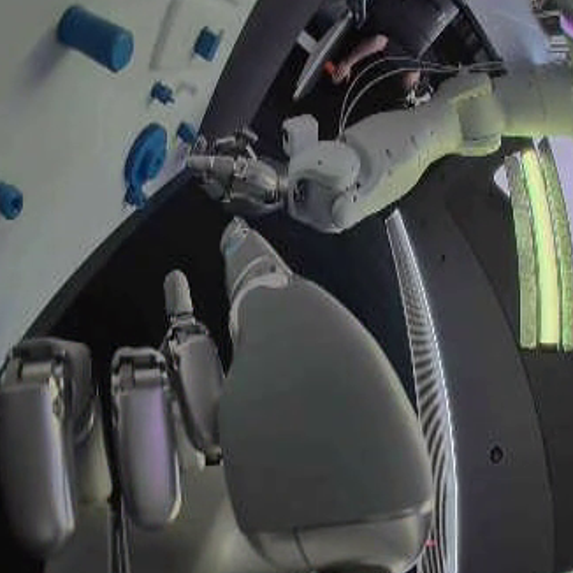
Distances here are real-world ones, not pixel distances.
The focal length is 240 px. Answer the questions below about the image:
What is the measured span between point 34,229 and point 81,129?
67 millimetres

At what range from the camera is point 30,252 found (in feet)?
0.36

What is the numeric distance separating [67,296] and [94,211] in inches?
4.26

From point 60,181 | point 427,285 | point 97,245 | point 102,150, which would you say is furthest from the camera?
point 427,285

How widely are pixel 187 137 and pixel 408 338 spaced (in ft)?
6.41

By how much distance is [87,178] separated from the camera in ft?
0.48

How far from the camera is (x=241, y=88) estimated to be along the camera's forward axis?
421mm

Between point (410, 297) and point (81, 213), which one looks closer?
point (81, 213)

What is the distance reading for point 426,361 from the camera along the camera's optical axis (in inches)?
62.20

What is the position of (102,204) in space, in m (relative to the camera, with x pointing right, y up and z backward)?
(-0.180, 0.073, -0.189)

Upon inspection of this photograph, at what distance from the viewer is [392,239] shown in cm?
245.7

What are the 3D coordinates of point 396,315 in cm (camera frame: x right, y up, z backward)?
(89.4, -16.6, -184.0)

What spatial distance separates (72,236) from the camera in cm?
16.0

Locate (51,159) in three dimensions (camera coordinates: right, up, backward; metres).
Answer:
(-0.144, 0.074, -0.097)

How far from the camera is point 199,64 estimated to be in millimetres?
206

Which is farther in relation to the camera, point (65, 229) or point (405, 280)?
point (405, 280)

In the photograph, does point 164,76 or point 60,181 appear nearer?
point 60,181

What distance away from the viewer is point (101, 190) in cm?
17.5

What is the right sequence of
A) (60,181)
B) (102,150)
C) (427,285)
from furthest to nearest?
(427,285) > (102,150) > (60,181)

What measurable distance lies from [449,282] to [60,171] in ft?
7.18

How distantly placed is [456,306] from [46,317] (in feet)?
6.88

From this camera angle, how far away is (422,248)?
211.7cm

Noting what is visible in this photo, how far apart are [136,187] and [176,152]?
4.44 inches
